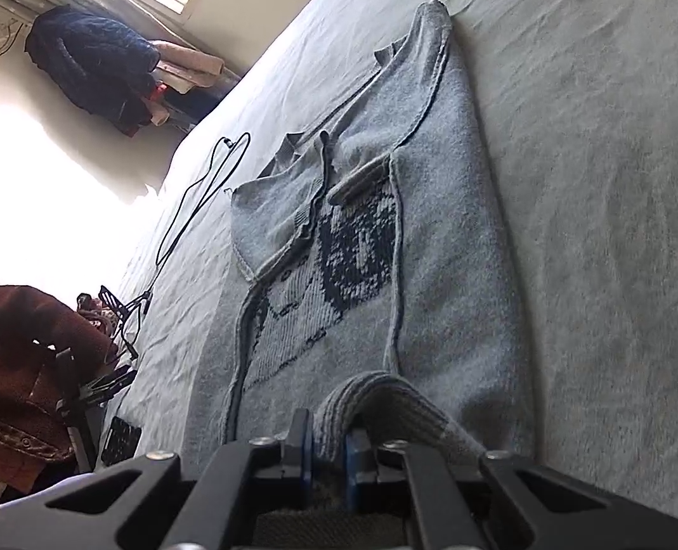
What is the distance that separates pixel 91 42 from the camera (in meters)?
2.13

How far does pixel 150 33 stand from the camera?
239.5 centimetres

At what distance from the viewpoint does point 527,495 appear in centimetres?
7.2

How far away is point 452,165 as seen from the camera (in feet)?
0.80

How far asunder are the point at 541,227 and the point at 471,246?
3.4 cm

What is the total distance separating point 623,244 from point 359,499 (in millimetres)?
135

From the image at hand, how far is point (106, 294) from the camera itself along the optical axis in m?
0.84

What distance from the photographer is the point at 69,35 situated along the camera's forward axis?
2110 mm

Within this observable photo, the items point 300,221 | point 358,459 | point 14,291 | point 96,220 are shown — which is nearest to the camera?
point 358,459

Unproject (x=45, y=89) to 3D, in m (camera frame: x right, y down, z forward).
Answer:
(-1.753, -1.165, 2.296)

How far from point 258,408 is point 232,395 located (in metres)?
0.04

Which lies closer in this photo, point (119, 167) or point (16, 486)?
point (16, 486)

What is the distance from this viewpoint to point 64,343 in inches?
35.67

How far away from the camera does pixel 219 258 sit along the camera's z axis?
1.958 ft

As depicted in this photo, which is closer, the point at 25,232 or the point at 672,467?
the point at 672,467

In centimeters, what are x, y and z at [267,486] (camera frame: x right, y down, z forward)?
(-1.5, 4.5, 9.3)

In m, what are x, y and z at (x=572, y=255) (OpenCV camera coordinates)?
(0.093, -0.009, 0.172)

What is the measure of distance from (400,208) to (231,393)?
0.627ft

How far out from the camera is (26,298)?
0.90 m

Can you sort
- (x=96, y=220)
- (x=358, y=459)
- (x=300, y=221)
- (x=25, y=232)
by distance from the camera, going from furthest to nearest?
(x=96, y=220)
(x=25, y=232)
(x=300, y=221)
(x=358, y=459)

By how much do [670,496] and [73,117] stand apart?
2.99 m

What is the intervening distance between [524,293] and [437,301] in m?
0.04
